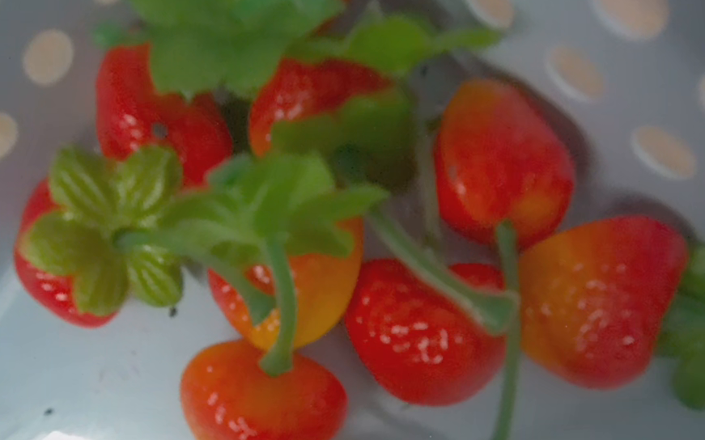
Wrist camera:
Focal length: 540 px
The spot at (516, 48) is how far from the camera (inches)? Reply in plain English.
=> Close to 3.2 inches.
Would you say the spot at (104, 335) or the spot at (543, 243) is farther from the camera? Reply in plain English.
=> The farther one is the spot at (104, 335).
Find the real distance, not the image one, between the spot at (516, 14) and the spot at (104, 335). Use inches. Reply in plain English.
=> They're about 3.4 inches apart.
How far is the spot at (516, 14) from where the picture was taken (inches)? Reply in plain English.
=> The camera is 3.0 inches from the spot at (516, 14).
